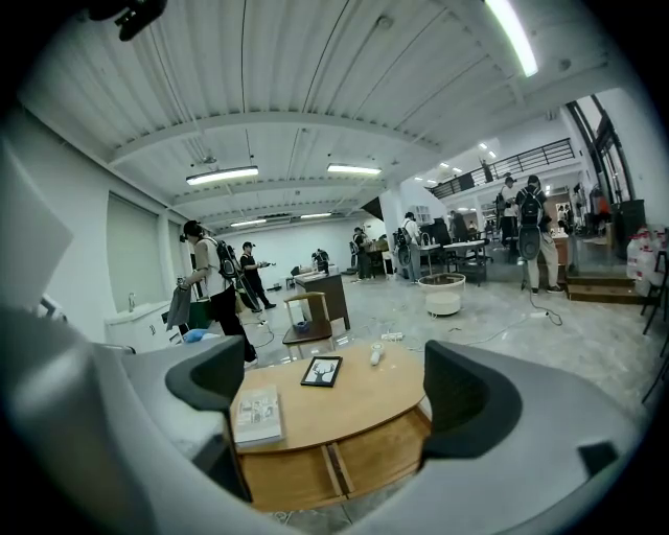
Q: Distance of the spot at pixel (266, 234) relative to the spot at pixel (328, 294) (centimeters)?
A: Straight-line distance, the spot at pixel (328, 294) to the spot at pixel (266, 234): 365.7 centimeters.
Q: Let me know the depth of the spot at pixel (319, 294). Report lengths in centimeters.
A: In camera coordinates, the spot at pixel (319, 294) has a depth of 143.0 centimeters.
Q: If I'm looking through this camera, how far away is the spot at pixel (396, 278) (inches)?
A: The estimated depth of the spot at pixel (396, 278) from the camera is 160.0 inches.
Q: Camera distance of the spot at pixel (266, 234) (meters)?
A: Relative to the camera, the spot at pixel (266, 234) sits at a depth of 4.632 meters.
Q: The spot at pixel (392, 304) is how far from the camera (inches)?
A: The estimated depth of the spot at pixel (392, 304) from the camera is 97.8 inches.
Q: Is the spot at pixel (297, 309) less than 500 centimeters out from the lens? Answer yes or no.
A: yes
